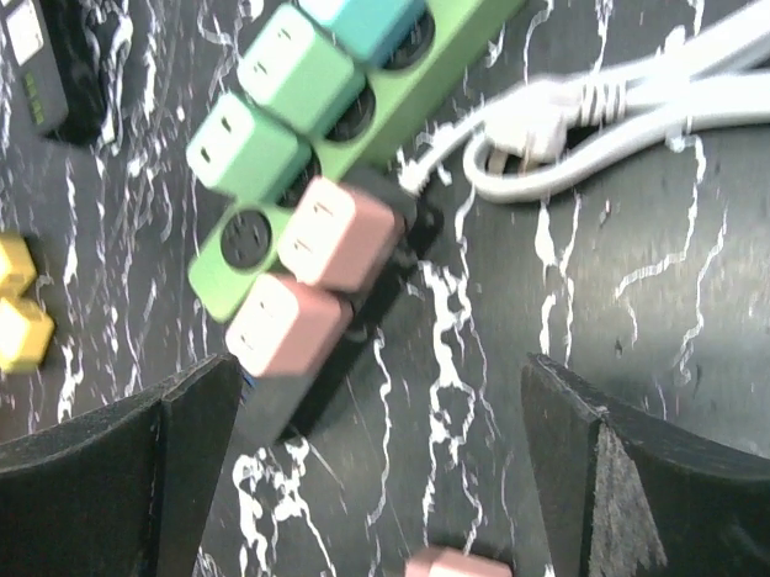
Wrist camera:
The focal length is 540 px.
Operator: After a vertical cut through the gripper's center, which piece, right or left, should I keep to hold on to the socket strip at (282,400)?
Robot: left
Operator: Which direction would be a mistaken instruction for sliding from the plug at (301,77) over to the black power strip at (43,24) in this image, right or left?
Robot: right
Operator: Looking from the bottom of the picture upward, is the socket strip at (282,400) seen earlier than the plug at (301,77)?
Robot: yes
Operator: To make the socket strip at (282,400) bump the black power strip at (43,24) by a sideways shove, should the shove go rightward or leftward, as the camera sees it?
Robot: leftward
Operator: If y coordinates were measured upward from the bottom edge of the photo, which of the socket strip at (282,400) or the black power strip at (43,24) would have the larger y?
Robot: the black power strip
